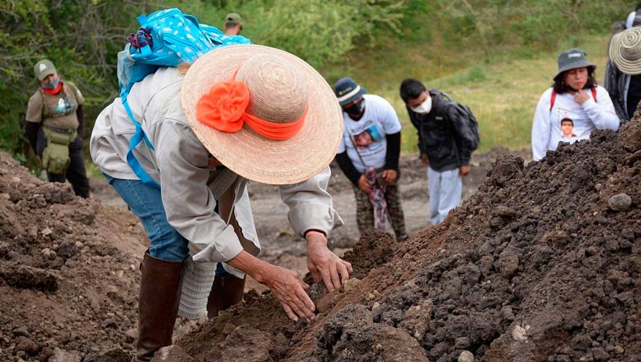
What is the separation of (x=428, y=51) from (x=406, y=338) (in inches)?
955

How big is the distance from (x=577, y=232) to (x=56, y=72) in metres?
7.07

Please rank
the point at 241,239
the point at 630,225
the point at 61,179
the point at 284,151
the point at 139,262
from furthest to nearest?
1. the point at 61,179
2. the point at 139,262
3. the point at 241,239
4. the point at 284,151
5. the point at 630,225

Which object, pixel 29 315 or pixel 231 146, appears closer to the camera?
pixel 231 146

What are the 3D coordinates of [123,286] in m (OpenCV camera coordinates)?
(-1.32, 0.71, 5.45)

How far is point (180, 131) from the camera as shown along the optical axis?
3070 mm

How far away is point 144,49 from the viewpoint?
135 inches

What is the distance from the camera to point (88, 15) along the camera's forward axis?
482 inches

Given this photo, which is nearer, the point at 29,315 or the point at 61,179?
the point at 29,315

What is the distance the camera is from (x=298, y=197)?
367 cm

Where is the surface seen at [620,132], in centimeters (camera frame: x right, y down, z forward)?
(114, -18, 306)

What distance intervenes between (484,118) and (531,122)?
3.95 feet

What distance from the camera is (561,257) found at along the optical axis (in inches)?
107

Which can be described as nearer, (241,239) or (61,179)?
(241,239)

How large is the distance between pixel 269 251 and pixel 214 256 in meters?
5.03

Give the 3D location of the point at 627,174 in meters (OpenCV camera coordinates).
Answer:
(1.07, -0.02, 2.83)

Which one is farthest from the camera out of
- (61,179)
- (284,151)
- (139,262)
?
(61,179)

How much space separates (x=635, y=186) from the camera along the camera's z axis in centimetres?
275

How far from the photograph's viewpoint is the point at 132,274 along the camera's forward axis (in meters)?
5.70

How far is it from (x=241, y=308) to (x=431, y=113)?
3.86m

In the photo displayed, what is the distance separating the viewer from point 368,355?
8.53 ft

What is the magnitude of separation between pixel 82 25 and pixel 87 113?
2422 millimetres

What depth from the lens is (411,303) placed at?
115 inches
